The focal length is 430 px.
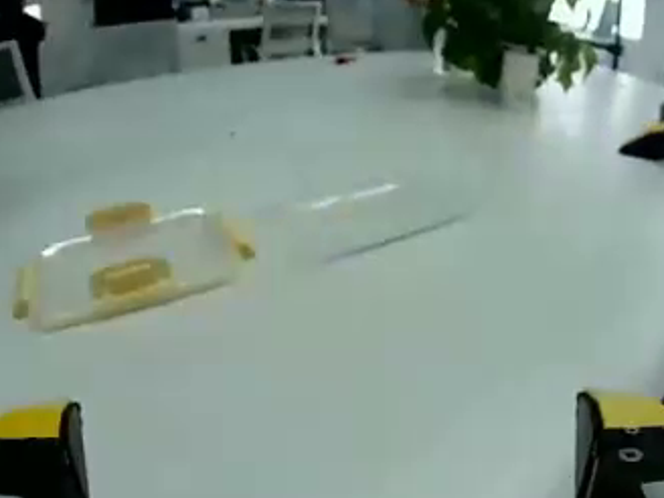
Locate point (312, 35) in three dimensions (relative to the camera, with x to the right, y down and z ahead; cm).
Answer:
(-14.2, -156.2, 288.7)

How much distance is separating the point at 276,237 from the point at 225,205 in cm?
8.1

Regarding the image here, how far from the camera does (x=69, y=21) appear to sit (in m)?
3.438

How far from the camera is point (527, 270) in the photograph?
334mm

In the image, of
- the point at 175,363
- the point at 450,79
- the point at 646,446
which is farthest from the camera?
the point at 450,79

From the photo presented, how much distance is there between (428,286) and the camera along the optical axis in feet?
1.045

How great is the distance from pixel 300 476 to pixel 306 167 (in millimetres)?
374

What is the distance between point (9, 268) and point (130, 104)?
556 millimetres

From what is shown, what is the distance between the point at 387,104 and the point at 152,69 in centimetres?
78.2

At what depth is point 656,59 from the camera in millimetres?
3635

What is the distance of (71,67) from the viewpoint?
991 millimetres

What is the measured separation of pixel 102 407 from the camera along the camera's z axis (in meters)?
0.213

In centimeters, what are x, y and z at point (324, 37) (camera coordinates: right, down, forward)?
(-5.2, -154.1, 288.1)

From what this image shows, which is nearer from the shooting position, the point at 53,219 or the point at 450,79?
the point at 53,219

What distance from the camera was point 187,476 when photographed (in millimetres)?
185

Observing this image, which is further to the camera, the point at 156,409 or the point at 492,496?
the point at 156,409

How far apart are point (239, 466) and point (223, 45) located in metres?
2.910

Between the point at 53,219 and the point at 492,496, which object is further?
the point at 53,219

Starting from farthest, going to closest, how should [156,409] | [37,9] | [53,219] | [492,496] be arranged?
[37,9] → [53,219] → [156,409] → [492,496]

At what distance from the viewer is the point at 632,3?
3.625 metres

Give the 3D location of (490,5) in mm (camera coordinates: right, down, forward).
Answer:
(304, -453, 678)

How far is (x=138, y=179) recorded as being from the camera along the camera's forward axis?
0.464 meters

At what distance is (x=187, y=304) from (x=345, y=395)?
5.19 inches
